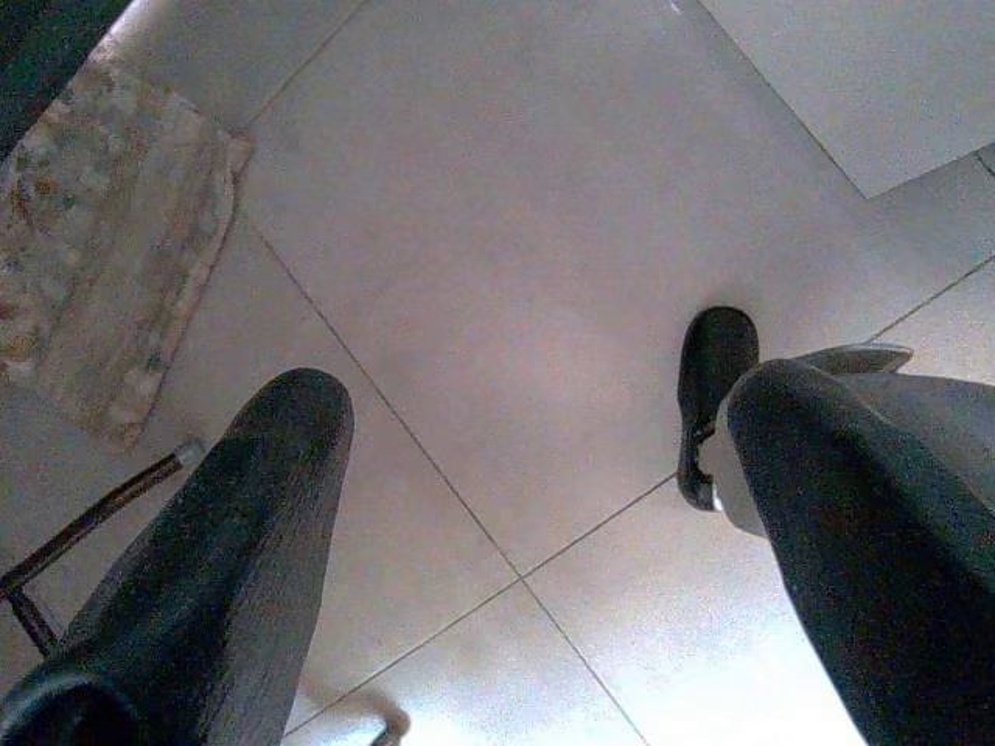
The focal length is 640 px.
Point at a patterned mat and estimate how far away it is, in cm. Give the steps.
Pixel: (109, 249)
Edges: (35, 387), (160, 87)
Apparent size = √((160 − 35)² + (387 − 87)²) = 325 px
Real size ≈ 34.3 cm
Distance from the camera = focal length × real size / apparent size = 640 × 34.3 / 325 = 67.5 cm
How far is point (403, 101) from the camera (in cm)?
61.0
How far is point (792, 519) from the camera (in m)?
0.085
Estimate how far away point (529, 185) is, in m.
0.595
